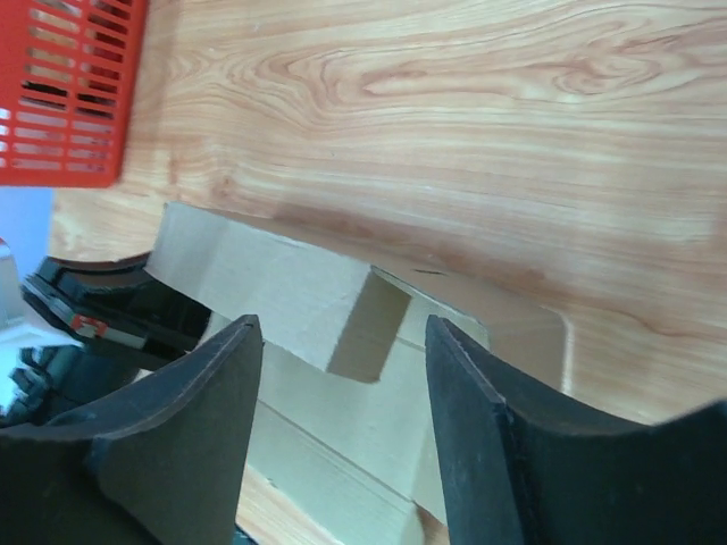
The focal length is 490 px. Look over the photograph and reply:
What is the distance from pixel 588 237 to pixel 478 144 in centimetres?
7.9

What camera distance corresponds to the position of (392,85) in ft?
1.019

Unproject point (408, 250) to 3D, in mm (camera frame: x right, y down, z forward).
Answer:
(27, -14, 302)

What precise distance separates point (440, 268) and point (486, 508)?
0.673 ft

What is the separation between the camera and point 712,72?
0.686 feet

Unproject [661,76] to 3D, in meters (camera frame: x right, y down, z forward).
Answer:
(0.133, -0.087, 0.220)

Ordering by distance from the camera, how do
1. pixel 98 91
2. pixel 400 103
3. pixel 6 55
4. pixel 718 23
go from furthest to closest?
pixel 98 91, pixel 6 55, pixel 400 103, pixel 718 23

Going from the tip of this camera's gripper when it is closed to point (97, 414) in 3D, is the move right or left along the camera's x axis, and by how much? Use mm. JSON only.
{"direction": "left", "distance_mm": 29}

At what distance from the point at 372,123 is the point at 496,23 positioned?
0.094 metres

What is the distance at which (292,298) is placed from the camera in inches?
8.86

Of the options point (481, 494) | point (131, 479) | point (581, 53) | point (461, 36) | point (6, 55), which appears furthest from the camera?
point (6, 55)

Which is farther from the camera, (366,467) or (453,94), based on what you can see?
(366,467)

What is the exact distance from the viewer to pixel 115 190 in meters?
0.552

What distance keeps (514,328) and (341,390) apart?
16.8 cm

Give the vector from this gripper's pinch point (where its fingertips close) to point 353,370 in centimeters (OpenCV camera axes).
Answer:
(0.8, 2.6, 6.4)

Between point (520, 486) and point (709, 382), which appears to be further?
point (709, 382)

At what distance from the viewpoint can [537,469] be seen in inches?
2.44

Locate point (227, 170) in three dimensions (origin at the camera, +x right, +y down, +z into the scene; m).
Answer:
(-0.118, -0.088, 0.417)

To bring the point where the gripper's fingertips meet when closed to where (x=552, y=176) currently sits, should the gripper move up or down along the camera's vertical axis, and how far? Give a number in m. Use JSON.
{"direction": "up", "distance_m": 0.066}

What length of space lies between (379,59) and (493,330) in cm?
21.4

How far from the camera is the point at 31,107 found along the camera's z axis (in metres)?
0.443

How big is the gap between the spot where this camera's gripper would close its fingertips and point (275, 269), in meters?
0.095

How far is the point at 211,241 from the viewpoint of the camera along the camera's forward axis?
0.272 meters

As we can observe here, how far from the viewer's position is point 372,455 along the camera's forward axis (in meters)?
0.317

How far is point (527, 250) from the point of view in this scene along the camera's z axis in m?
0.257

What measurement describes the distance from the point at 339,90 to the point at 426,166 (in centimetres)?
9.5

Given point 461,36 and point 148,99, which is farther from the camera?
point 148,99
